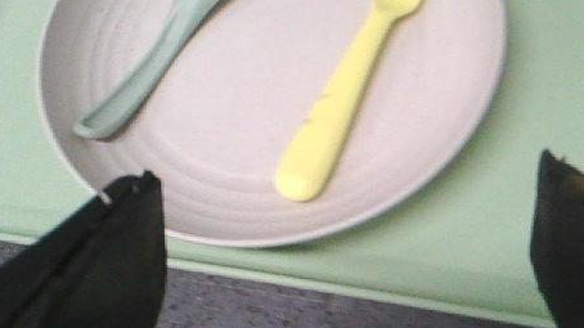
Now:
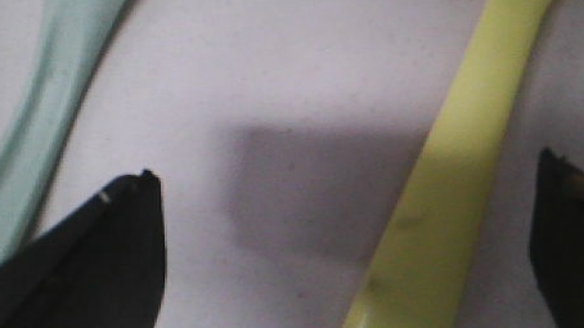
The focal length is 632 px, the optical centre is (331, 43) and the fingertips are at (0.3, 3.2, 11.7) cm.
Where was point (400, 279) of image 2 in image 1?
[319, 118]
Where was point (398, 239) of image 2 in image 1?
[320, 103]
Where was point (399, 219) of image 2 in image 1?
[321, 96]
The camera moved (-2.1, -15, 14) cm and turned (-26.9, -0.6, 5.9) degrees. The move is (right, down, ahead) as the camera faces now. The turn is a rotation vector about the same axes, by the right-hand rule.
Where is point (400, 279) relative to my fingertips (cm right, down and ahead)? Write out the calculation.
Same point in image 1: (319, 118)
Lens distortion: small
Corrected for the turn = (319, 118) rotated by (26.9, 0.6, -5.9) degrees = (317, -188)
Disparity in y = -188 - 279 = -467 px
Pixels from centre = -188 - 43 = -231 px
Depth = (focal length * move down - pixels from centre * move ahead) / disparity = (632 * (-15) - (-231) * 14) / (-467) = (-9480 - (-3234)) / (-467) = -6246 / (-467) = 13.4 cm
Right of the camera = (x - centre x) * depth / focal length = (400 - 331) * 13.4 / 632 = 1.5 cm
Down from the camera = (y - centre y) * depth / focal length = (279 - 43) * 13.4 / 632 = 5.0 cm
From the fingertips = (right, down, depth) - fingertips = (1.5, 5.0, 13.4) - (0.3, 3.2, 11.7) = (1.2, 1.8, 1.7) cm
If I closed now, would that point be between the fingertips? no
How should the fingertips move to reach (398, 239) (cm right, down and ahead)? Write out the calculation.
Same point in image 1: (320, 103)
Lens distortion: small
Corrected for the turn = (320, 103) rotated by (26.9, 0.6, -5.9) degrees = (317, -205)
Disparity in y = -205 - 239 = -444 px
Pixels from centre = -205 - 43 = -248 px
Depth = (focal length * move down - pixels from centre * move ahead) / disparity = (632 * (-15) - (-248) * 14) / (-444) = (-9480 - (-3472)) / (-444) = -6008 / (-444) = 13.5 cm
Right of the camera = (x - centre x) * depth / focal length = (398 - 331) * 13.5 / 632 = 1.4 cm
Down from the camera = (y - centre y) * depth / focal length = (239 - 43) * 13.5 / 632 = 4.2 cm
From the fingertips = (right, down, depth) - fingertips = (1.4, 4.2, 13.5) - (0.3, 3.2, 11.7) = (1.1, 1.0, 1.8) cm
If I closed now, would that point be between the fingertips? maybe
